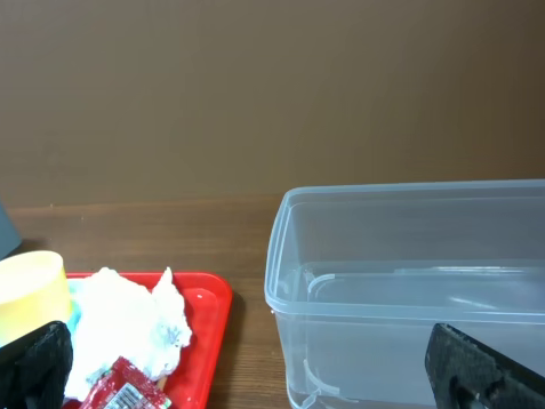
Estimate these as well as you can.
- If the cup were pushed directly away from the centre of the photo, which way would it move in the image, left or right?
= left
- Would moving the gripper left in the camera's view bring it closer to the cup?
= yes
